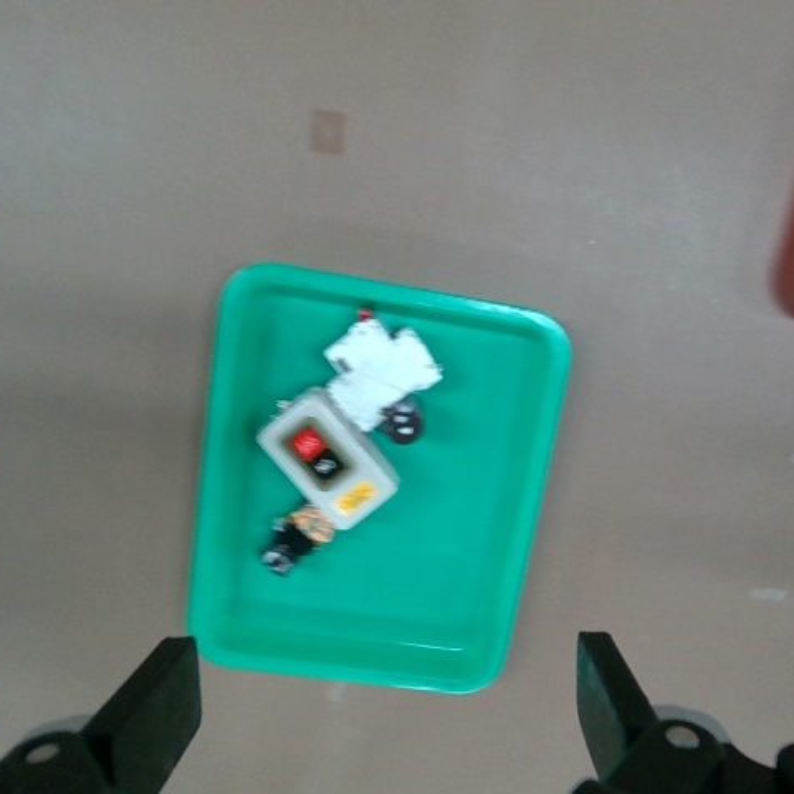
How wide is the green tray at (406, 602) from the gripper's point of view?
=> ~10.3 in
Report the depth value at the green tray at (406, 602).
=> ~21.6 in
